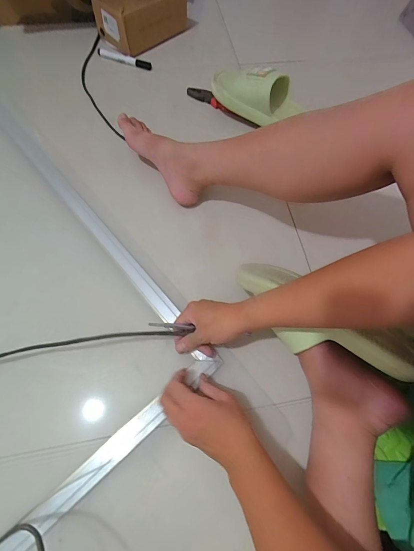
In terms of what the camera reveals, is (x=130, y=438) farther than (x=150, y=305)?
No

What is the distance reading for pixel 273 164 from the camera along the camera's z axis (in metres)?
0.419

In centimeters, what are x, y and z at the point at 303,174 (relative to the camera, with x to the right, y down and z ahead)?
(13.4, -14.1, 39.6)

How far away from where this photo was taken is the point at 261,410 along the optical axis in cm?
41.2

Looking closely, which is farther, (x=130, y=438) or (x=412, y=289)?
(x=130, y=438)

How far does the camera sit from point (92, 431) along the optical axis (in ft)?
1.287

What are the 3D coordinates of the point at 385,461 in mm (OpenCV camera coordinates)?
(238, 248, 378)

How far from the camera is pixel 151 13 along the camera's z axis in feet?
2.340

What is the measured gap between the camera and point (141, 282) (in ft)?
1.559

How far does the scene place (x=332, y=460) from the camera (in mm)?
339

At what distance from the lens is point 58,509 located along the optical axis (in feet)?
1.140

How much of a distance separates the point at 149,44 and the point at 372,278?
86.5 centimetres

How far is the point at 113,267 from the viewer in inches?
19.22

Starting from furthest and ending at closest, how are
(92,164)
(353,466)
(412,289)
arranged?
(92,164) → (353,466) → (412,289)

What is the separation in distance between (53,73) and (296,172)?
71.5cm

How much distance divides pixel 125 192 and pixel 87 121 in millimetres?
233

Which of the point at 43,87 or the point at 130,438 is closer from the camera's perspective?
the point at 130,438

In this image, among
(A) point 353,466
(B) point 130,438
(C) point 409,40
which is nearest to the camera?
(A) point 353,466

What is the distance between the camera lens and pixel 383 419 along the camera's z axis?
1.133ft

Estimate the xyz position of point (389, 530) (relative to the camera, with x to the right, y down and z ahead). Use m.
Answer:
(0.217, 0.304, 0.338)

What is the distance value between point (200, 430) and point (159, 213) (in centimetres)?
38.3

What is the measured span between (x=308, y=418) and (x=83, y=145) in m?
0.661

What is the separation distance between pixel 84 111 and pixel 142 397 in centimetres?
64.1
